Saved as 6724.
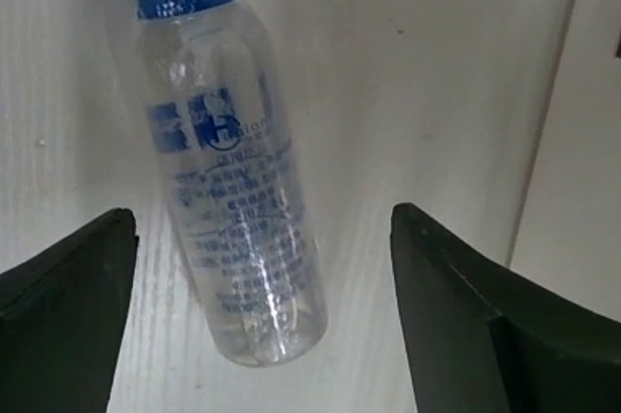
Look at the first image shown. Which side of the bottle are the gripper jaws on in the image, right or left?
Right.
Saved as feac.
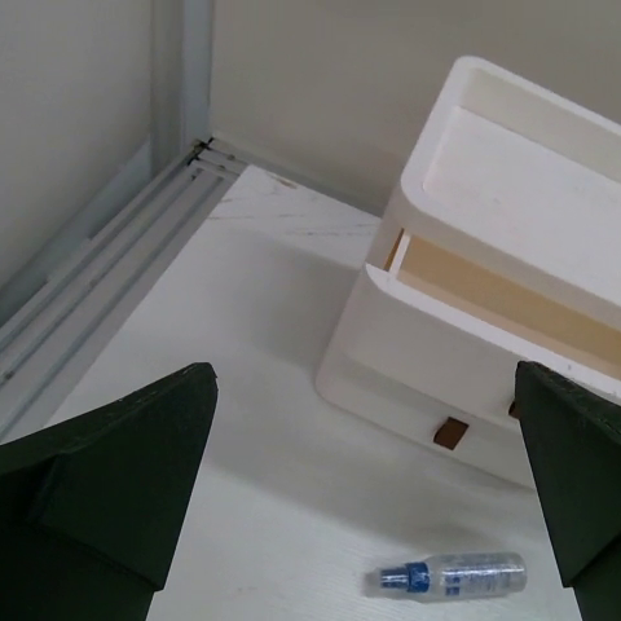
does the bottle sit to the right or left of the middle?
Right.
